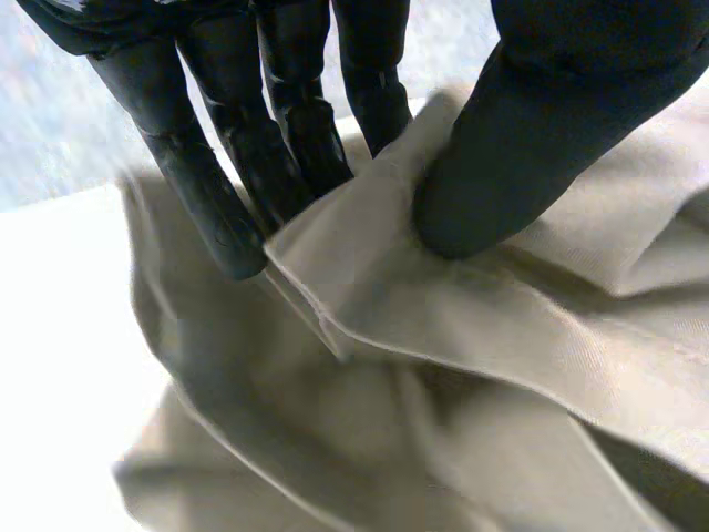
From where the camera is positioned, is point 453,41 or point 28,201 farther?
point 453,41

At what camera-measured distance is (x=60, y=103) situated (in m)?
0.567

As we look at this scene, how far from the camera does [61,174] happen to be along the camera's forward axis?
1.961 ft

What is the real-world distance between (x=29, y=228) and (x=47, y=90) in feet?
0.636

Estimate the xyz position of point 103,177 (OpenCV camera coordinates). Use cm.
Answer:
(-36.1, -13.2, 61.8)

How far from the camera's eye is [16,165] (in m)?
0.575

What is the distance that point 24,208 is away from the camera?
0.573m

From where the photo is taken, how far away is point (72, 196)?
579 millimetres

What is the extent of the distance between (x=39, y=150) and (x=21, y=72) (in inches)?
3.72

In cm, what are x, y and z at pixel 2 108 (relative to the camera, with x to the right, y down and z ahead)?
(-44.7, -20.5, 54.7)

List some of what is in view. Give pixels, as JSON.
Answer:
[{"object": "tan cloth", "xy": [377, 267]}]

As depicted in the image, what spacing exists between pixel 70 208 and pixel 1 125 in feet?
0.507

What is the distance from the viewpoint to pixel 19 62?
535mm

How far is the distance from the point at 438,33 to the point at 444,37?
1.4 cm

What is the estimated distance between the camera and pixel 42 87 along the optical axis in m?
0.553

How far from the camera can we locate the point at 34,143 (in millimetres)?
573
